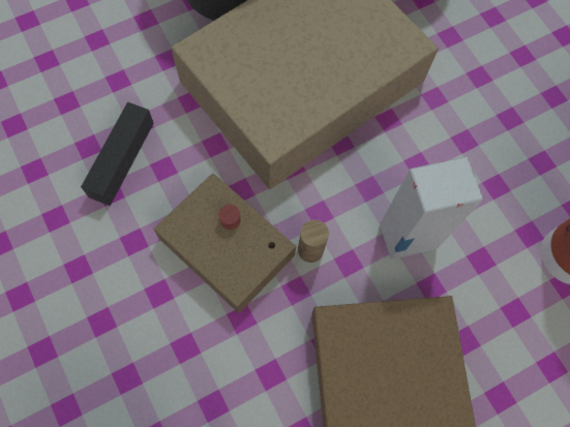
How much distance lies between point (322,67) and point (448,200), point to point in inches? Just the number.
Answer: 5.7
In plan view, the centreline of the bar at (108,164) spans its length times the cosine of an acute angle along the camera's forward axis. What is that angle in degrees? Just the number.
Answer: 17
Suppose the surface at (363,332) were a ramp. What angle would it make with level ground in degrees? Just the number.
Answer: 0
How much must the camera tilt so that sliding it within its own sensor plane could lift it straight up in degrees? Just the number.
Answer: 69
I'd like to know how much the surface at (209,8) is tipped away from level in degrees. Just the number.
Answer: 83
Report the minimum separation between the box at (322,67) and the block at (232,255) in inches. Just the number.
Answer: 1.0
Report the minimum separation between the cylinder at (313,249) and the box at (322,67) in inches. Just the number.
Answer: 1.8
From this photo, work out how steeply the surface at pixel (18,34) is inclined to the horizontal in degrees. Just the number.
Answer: 0
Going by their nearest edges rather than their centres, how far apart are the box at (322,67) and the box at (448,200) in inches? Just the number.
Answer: 2.7
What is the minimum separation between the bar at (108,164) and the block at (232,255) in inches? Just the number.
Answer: 1.7
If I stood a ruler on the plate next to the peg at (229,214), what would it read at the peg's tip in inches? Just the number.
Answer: 0.4
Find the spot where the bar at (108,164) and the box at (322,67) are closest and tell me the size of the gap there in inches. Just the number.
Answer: 1.4
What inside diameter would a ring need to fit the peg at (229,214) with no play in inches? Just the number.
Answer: 0.6
